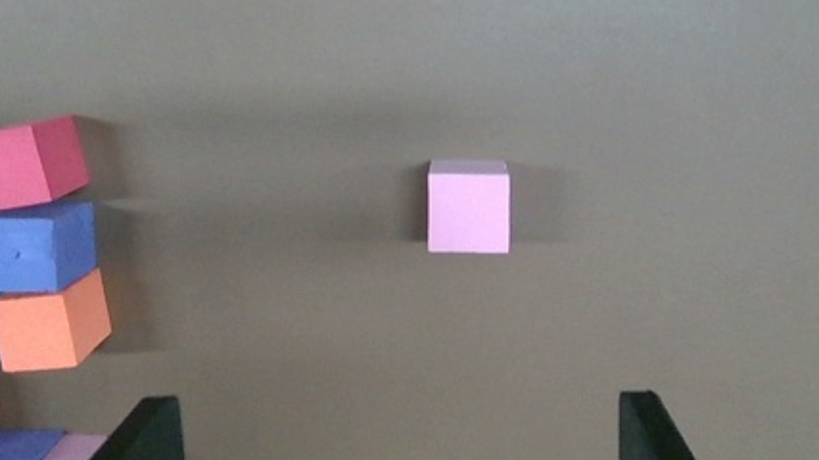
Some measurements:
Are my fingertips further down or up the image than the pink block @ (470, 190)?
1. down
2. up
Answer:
1
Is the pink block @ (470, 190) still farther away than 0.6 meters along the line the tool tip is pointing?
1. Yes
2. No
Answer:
2
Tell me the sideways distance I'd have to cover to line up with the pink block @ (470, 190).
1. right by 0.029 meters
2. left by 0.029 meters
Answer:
1
